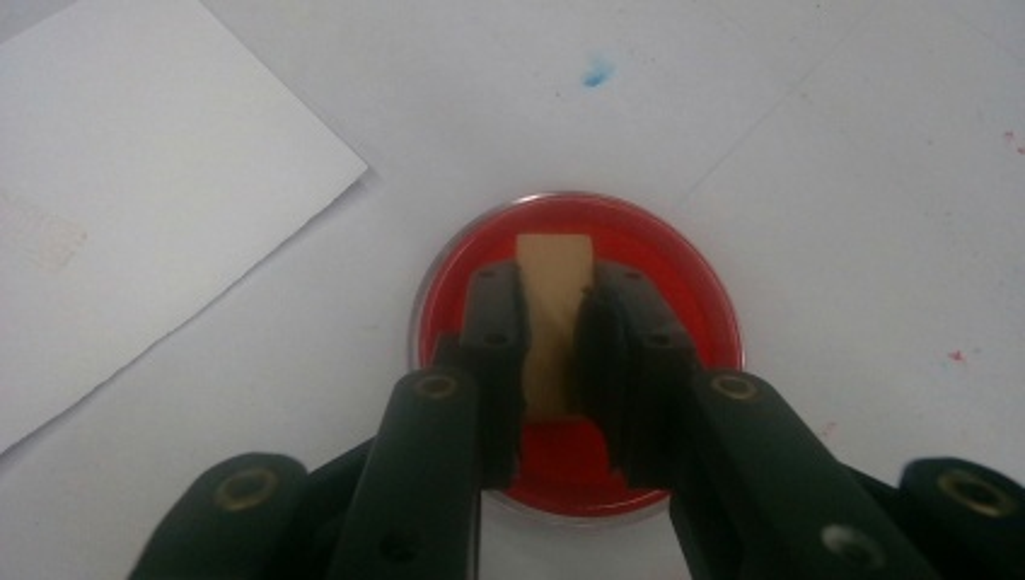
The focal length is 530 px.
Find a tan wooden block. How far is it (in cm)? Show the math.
Pixel: (552, 317)
Edge pixels: (554, 235), (554, 419)
Apparent span = 419 - 235 = 184 px
True span ≈ 3.8 cm
Depth = focal length × true span / apparent span = 530 × 3.8 / 184 = 10.9 cm
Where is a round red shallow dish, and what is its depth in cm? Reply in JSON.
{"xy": [562, 462], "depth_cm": 11.3}
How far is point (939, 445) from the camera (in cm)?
13.6
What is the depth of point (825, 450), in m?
0.061
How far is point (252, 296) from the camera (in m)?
0.133
